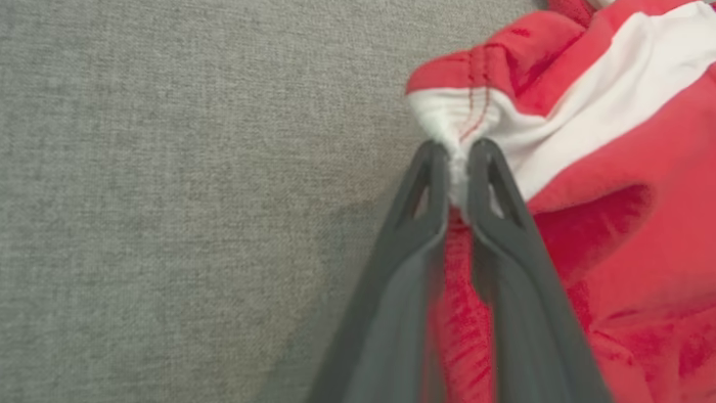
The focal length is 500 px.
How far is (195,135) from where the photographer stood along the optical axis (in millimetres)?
152

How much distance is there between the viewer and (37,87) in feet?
0.470

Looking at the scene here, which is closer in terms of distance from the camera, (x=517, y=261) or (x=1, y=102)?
(x=517, y=261)

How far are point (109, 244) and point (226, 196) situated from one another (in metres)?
0.030

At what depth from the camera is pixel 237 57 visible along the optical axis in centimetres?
16.4

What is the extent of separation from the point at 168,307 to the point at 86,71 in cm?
7.0

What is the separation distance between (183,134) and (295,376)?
0.243 feet

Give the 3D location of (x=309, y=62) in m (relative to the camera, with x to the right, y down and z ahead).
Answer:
(-0.017, -0.048, 0.172)

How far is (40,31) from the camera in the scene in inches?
5.82

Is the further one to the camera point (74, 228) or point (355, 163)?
point (355, 163)

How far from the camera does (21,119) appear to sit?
14.0 cm

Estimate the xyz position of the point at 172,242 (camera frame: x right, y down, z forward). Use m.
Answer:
(-0.048, 0.010, 0.143)

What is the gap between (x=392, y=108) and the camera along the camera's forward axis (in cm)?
17.6

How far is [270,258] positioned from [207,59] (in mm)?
65

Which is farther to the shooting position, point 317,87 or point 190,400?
point 317,87

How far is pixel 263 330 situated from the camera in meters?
0.144

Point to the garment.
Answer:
(658, 184)

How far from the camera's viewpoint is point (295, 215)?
0.155 m
